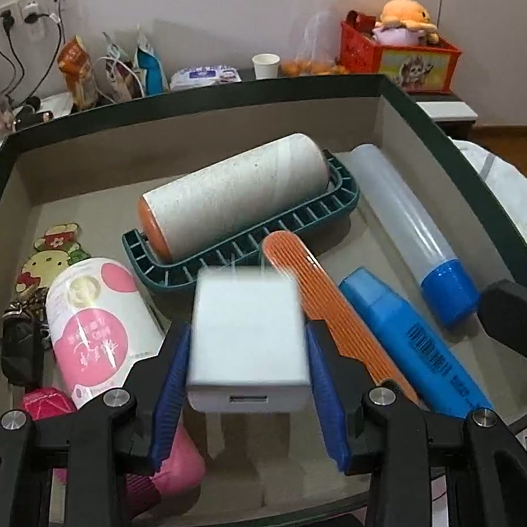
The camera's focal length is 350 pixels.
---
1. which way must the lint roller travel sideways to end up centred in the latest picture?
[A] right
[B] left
A
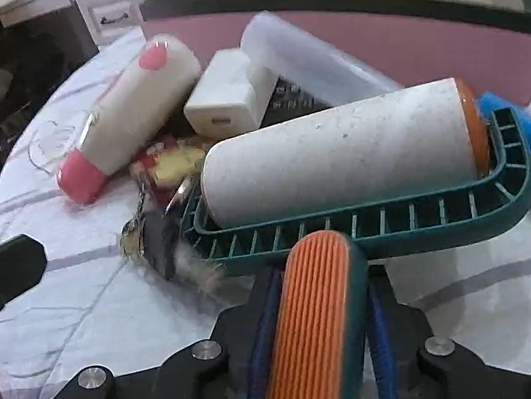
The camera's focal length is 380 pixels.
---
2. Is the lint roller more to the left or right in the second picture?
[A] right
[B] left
A
